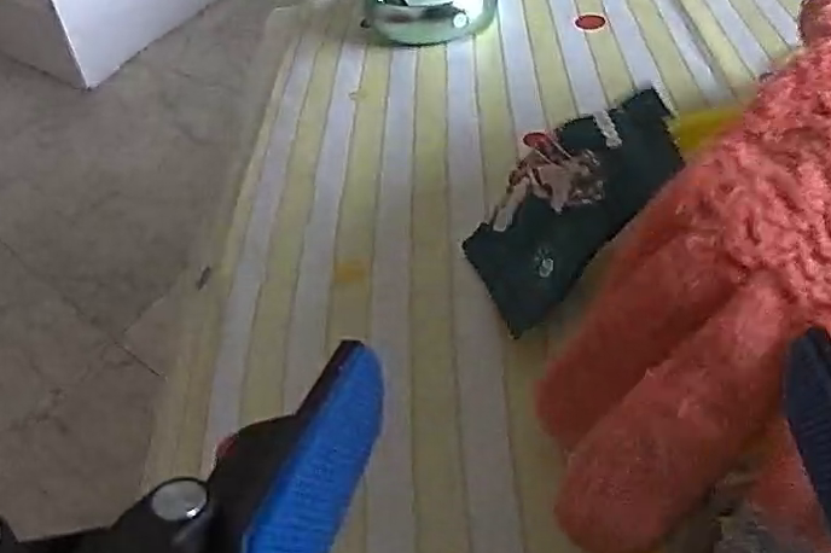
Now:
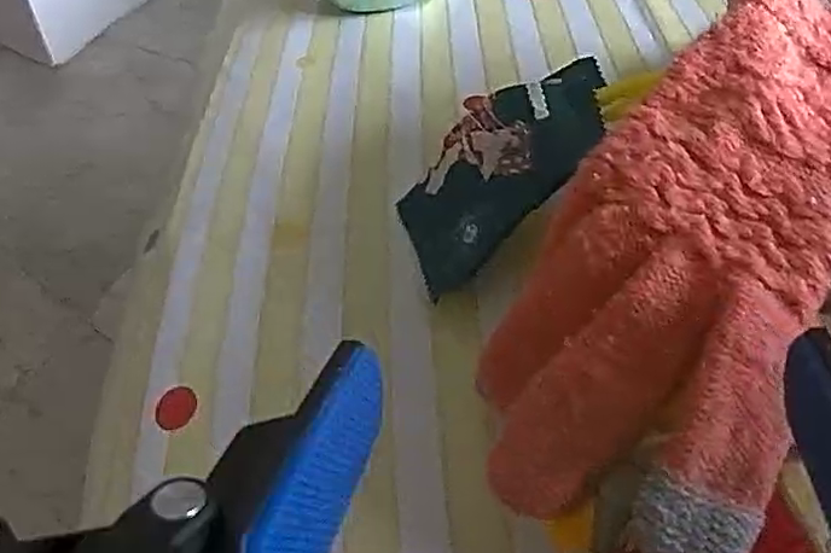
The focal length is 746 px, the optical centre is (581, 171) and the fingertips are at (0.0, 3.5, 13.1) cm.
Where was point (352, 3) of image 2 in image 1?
[402, 34]
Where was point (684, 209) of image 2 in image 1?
[771, 247]
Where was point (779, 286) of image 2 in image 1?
out of view
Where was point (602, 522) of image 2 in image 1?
out of view
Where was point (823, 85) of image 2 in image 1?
out of view
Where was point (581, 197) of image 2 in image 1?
[661, 225]
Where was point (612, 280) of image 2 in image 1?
[697, 313]
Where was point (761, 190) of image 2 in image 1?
out of view
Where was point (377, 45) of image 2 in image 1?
[431, 78]
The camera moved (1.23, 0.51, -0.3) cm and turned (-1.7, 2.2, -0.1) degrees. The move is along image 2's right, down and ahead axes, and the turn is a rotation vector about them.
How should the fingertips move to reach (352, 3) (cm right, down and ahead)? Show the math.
Same point in image 1: (402, 34)
Lens distortion: too large to triangulate
Depth by eye: about 33.5 cm
Right of the camera: about -10.9 cm
Down from the camera: about -8.0 cm
Offset = (right, down, depth) - fingertips = (-10.9, -8.0, 33.5) - (0.0, 3.5, 13.1) = (-10.9, -11.5, 20.4) cm
Would the fingertips close on that exact spot? no
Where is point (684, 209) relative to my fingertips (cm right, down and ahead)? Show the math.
Same point in image 1: (771, 247)
Lens distortion: small
Without the rotation = (771, 247) rotated by (1.7, -2.2, 0.1) degrees = (740, 224)
Parallax in x = 740 - 684 = 56 px
Pixels from centre = 740 - 581 = 159 px
Depth = (focal length * move right - pixels from centre * move ahead) / parallax = (746 * 1.23 - 159 * (-0.3)) / 56 = (917.58 - (-47.7)) / 56 = 965.28 / 56 = 17.2 cm
Right of the camera = (x - centre x) * depth / focal length = (684 - 581) * 17.2 / 746 = 2.4 cm
Down from the camera = (y - centre y) * depth / focal length = (209 - 171) * 17.2 / 746 = 0.9 cm
Offset = (right, down, depth) - fingertips = (2.4, 0.9, 17.2) - (0.0, 3.5, 13.1) = (2.4, -2.6, 4.1) cm
Would the fingertips close on that exact spot? no
